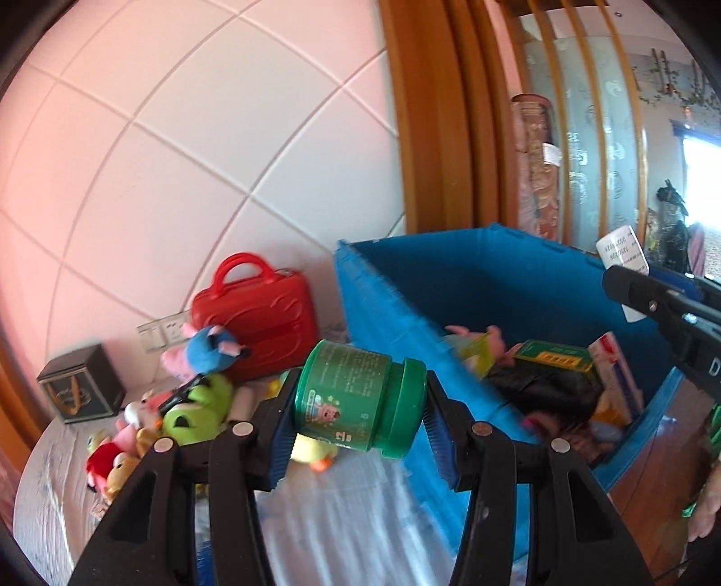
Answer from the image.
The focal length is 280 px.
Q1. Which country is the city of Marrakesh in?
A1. Marrakesh is in Morocco.

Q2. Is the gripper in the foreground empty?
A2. No, it is holding something.

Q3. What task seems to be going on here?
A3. Items are being picked up and moved between the table and an open container.

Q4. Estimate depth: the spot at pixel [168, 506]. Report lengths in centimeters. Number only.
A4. 4.1

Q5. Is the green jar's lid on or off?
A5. The lid is on the jar.

